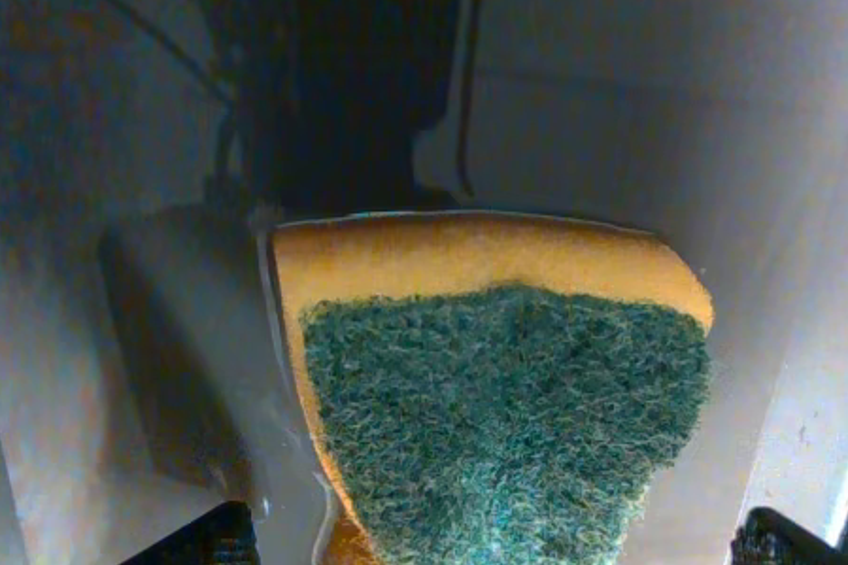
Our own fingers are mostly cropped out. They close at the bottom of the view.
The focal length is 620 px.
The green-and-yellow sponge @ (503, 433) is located 2.3 cm from the end effector's fingertips.
